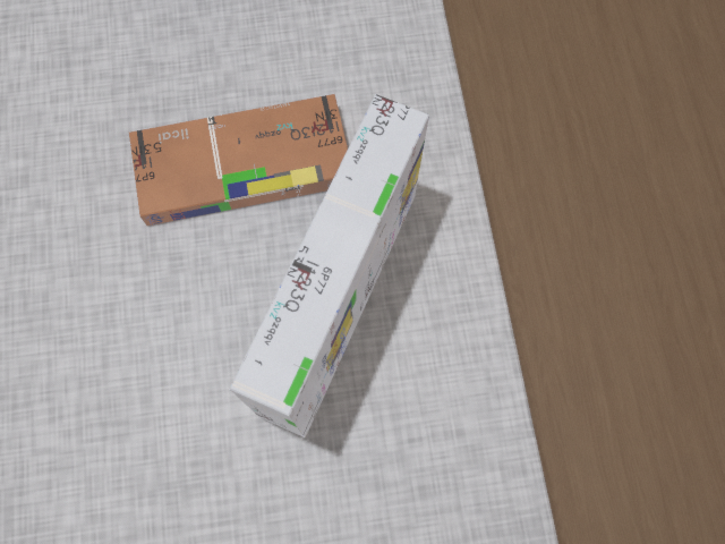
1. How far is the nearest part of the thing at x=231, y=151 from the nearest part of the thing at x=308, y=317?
0.4 inches
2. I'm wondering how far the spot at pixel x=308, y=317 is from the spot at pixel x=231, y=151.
7.8 inches
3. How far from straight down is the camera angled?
18°
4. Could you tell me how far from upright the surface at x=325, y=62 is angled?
90°
